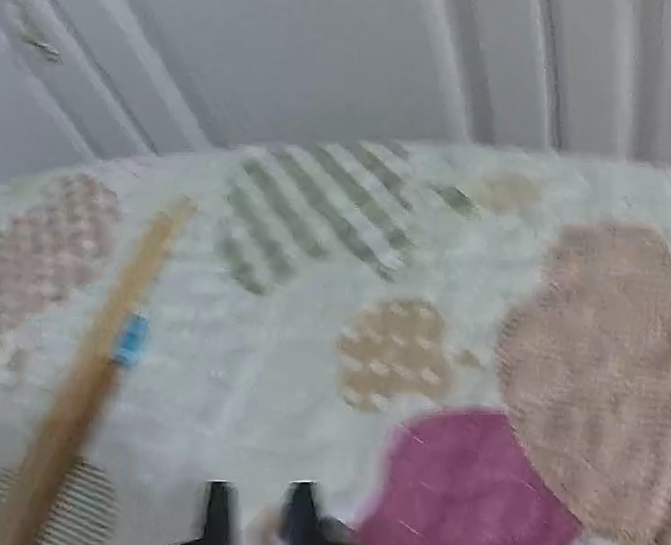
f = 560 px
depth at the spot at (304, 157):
29.9 centimeters
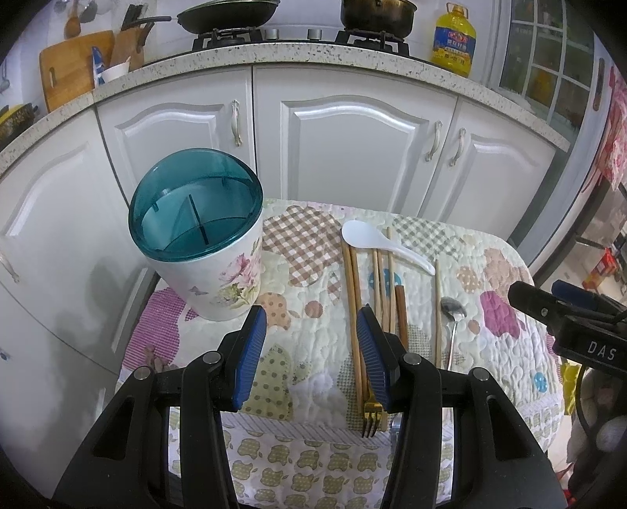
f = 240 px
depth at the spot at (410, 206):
61.6 centimeters
